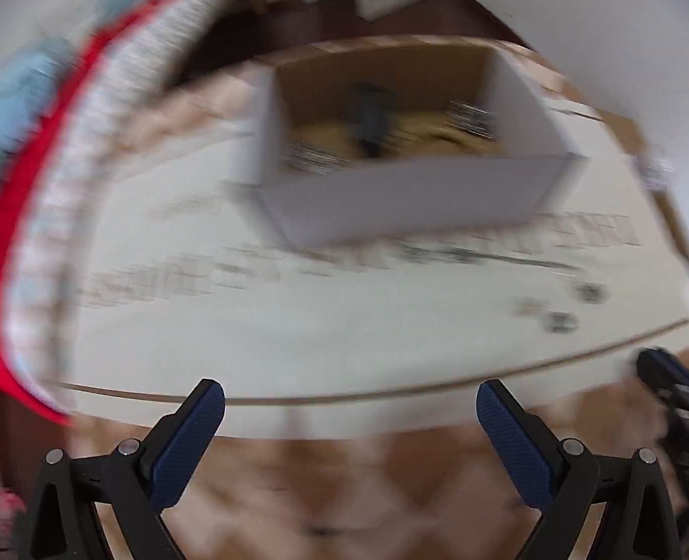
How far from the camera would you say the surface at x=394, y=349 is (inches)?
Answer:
6.7 inches
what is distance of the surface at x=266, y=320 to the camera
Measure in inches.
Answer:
7.3 inches
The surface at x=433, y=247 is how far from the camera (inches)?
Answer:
7.5 inches
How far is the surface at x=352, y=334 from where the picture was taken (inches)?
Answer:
7.0 inches
